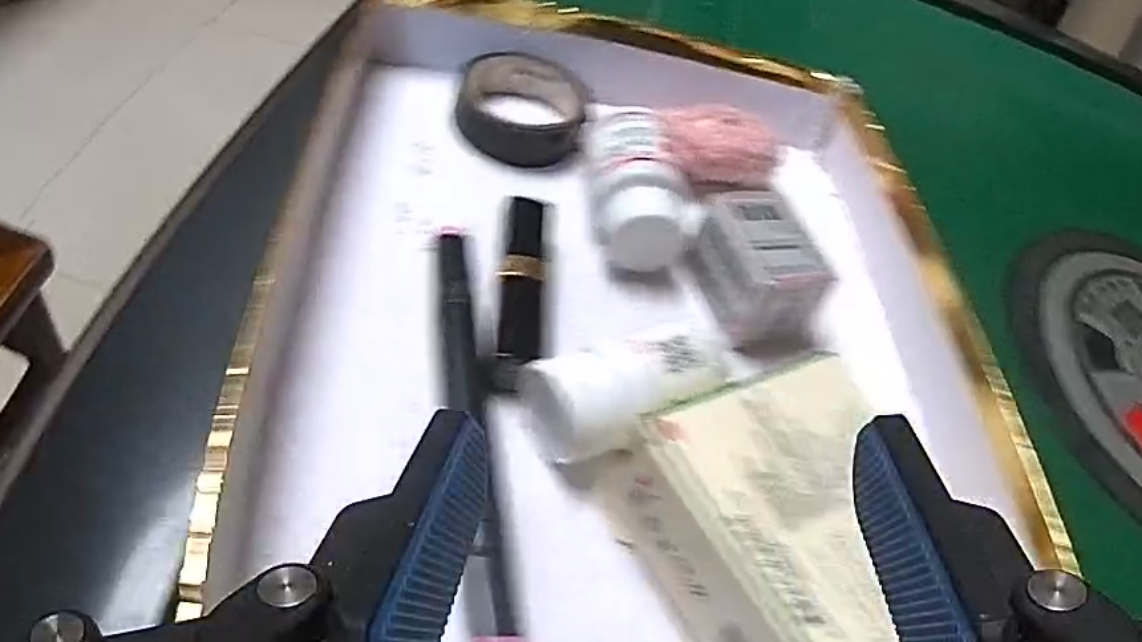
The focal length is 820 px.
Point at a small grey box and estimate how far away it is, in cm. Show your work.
Location: (760, 272)
Edge pixels: (714, 197), (798, 333)
Apparent span = sqrt((798 - 714)**2 + (333 - 197)**2) = 160 px
Real span ~ 5.8 cm
Distance = focal length * real span / apparent span = 820 * 5.8 / 160 = 29.7 cm
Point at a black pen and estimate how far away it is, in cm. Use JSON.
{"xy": [488, 584], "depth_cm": 18.5}
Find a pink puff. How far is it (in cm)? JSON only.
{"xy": [724, 146], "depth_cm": 33.6}
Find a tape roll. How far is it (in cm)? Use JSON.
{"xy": [488, 129], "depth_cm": 31.6}
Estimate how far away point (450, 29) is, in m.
0.344
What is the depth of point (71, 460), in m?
0.182
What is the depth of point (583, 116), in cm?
33.2
